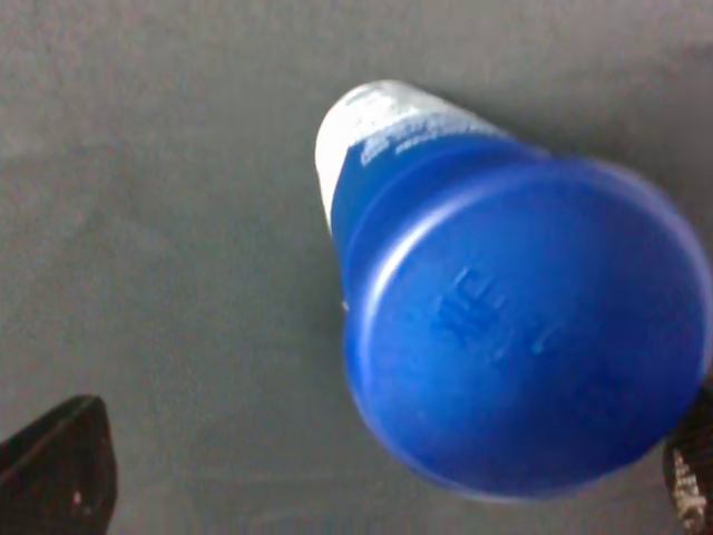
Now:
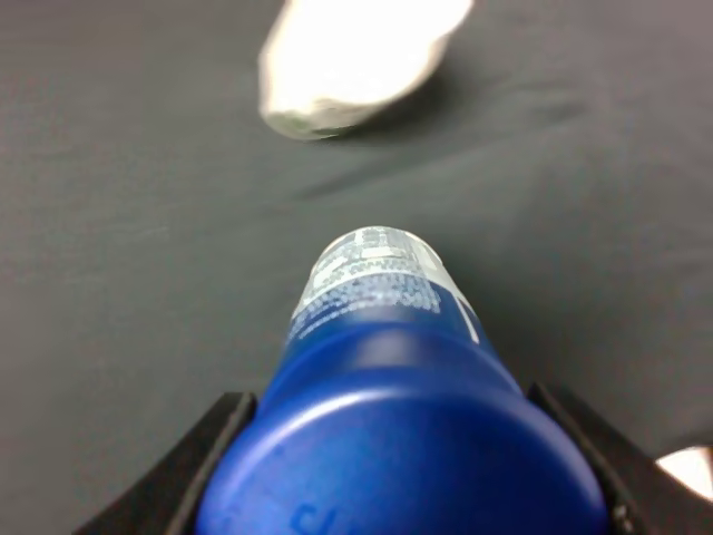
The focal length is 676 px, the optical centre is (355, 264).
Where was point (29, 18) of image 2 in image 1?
out of view
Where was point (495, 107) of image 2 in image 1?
out of view
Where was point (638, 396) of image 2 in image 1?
out of view
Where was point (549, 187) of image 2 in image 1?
out of view
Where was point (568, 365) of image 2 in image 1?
out of view
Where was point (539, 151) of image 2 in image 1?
out of view
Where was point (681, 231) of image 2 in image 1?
out of view
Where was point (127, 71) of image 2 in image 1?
out of view
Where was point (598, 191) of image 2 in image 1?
out of view
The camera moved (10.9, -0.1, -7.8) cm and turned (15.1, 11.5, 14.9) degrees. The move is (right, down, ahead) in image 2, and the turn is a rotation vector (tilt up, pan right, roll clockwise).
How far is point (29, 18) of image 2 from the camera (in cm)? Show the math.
Match in image 1: out of view, so can't triangulate
Depth ≈ 32.8 cm
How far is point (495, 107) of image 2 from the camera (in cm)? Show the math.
Match in image 1: out of view, so can't triangulate
Depth ≈ 40.4 cm
